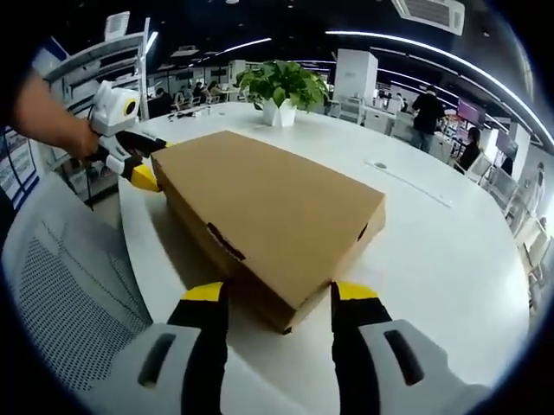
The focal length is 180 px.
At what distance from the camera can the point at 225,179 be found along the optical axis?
169 mm

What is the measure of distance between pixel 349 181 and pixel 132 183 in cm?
26.7

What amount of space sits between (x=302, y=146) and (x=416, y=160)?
20.30 inches

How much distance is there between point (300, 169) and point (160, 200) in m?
0.267

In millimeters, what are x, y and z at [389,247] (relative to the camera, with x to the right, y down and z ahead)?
(164, 64, 227)

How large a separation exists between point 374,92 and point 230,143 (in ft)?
20.229

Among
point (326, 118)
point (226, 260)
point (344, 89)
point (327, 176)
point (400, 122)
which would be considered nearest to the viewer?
point (226, 260)

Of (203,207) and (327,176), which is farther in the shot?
(327,176)

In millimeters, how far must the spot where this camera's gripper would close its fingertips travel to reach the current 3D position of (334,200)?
72

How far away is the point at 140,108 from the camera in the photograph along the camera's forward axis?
60.85 inches

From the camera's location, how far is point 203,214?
0.130 metres

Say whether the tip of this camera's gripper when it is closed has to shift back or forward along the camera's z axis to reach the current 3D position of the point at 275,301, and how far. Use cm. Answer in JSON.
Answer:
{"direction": "back", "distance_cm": 3.7}

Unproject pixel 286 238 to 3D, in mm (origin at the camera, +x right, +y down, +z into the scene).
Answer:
(6, 22, 115)

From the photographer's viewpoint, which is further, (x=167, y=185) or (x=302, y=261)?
(x=167, y=185)

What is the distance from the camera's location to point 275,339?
5.31 inches

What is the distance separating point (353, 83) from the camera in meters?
4.167

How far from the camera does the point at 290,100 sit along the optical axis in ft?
1.967

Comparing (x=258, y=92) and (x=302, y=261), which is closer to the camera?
(x=302, y=261)

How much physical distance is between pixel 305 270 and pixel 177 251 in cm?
18.6

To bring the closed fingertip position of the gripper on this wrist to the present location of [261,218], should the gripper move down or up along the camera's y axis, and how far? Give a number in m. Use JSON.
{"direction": "up", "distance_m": 0.046}

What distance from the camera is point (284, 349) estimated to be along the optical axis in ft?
0.414

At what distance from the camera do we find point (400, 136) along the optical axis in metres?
2.400

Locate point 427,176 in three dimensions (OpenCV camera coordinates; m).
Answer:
(0.509, -0.094, 0.461)

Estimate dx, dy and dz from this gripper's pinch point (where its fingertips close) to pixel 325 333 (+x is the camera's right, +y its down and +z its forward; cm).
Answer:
(3.5, 6.9, 1.1)

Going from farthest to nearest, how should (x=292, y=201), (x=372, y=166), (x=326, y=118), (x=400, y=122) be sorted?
(x=400, y=122)
(x=326, y=118)
(x=372, y=166)
(x=292, y=201)

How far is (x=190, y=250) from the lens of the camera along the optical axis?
21.1 centimetres

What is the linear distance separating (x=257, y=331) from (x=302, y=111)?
132.1 centimetres
